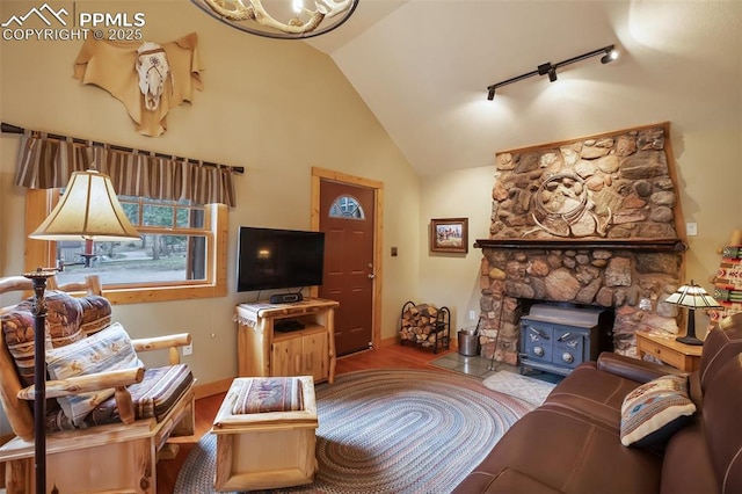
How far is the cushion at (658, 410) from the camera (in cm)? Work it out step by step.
Edges: (620, 410), (696, 410)
Real size ≈ 29.4 cm
Size in pixels = 696 - 620 = 76 px
Focal length ≈ 350 px
Depth = focal length · real size / size in pixels = 350 · 29.4 / 76 = 135.4 cm
